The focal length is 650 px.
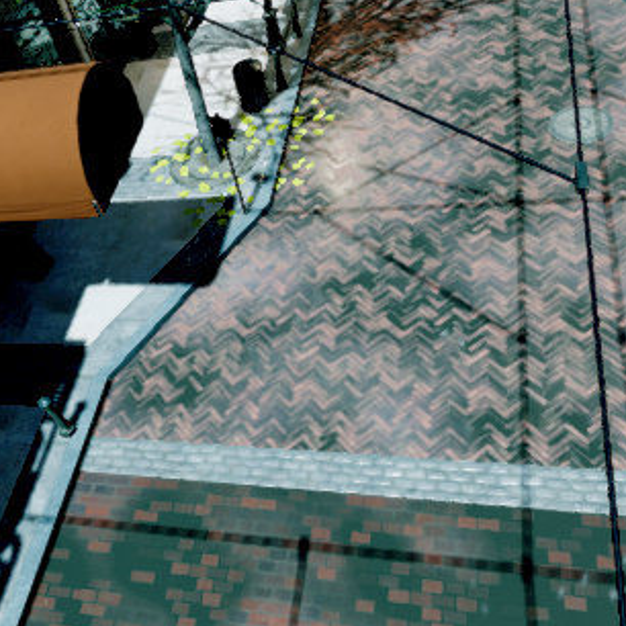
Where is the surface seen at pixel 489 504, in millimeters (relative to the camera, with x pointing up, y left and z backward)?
(-2466, -2224, -8306)

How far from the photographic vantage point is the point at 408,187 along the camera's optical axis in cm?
1251

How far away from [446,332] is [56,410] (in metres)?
6.01

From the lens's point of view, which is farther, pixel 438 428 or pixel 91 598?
pixel 438 428

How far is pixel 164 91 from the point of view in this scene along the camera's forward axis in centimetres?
1579

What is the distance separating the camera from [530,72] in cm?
1412

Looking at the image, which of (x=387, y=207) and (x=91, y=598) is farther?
(x=387, y=207)

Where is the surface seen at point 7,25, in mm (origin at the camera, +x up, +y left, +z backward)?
(5329, 5831, -12824)

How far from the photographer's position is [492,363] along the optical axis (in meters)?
9.74

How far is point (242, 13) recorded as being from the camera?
57.3 feet

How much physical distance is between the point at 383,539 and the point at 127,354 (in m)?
5.20

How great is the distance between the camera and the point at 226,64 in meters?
16.1

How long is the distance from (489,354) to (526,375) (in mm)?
601

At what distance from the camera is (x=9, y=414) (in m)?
10.2

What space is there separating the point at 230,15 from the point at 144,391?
11.2 metres

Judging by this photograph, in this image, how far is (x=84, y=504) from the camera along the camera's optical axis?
9.05m

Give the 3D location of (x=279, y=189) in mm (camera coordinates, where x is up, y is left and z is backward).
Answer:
(2270, 710, -13058)

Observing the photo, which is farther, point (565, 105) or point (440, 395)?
point (565, 105)

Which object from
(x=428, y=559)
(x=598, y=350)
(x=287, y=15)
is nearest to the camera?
(x=598, y=350)

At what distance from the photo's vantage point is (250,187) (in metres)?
13.0

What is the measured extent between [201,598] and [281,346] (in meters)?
4.14

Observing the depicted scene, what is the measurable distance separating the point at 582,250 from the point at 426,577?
5847 mm

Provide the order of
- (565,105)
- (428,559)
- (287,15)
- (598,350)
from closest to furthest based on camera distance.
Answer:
(598,350), (428,559), (565,105), (287,15)
